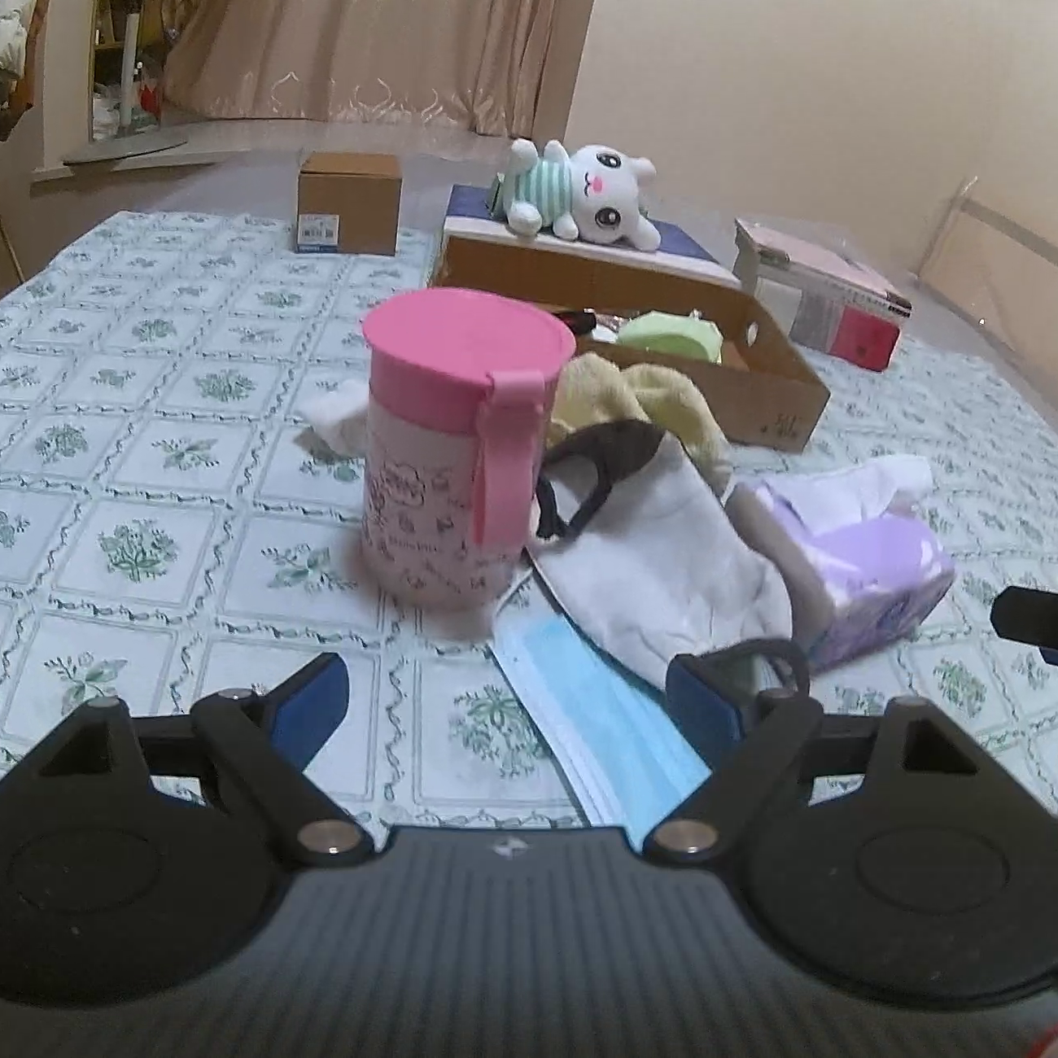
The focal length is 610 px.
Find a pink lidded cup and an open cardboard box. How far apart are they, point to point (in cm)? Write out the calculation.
Pink lidded cup: pixel (460, 456), depth ≈ 24.3 cm
Open cardboard box: pixel (776, 391), depth ≈ 44.3 cm
Gap in the image plane ≈ 24.4 cm
Depth gap = 44.3 - 24.3 = 20.0 cm
Distance = sqrt(gap in the image plane^2 + depth gap^2) = sqrt(24.4^2 + 20.0^2) = 31.5 cm
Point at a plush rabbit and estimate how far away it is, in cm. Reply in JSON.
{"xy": [589, 192], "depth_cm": 60.3}
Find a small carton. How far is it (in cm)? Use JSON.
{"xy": [350, 204], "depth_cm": 62.2}
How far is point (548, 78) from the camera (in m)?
1.518
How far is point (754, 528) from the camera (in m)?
0.307
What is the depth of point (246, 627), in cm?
26.8
